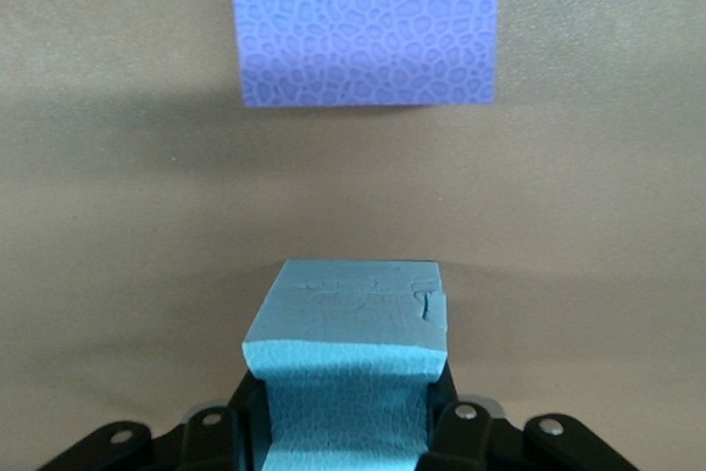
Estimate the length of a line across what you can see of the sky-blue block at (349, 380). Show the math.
Physical span ~ 4.9 cm
Endpoints: (263, 380), (435, 380)
Span in pixels = 435 - 263 = 172 px
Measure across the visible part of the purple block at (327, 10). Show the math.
Physical span ~ 5.5 cm
Endpoints: (235, 10), (495, 10)
Span in pixels = 495 - 235 = 260 px
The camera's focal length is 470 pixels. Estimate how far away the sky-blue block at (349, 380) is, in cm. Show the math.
Depth = focal length * physical span / span in pixels = 470 * 4.9 / 172 = 13.4 cm
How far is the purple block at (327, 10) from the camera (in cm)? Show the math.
Depth = focal length * physical span / span in pixels = 470 * 5.5 / 260 = 9.9 cm
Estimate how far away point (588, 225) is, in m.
0.175
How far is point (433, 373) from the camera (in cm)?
13.2
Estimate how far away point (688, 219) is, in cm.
17.3
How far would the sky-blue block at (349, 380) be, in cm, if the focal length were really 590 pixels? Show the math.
Depth = focal length * physical span / span in pixels = 590 * 4.9 / 172 = 16.8 cm
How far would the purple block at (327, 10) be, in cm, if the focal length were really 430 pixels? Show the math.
Depth = focal length * physical span / span in pixels = 430 * 5.5 / 260 = 9.1 cm
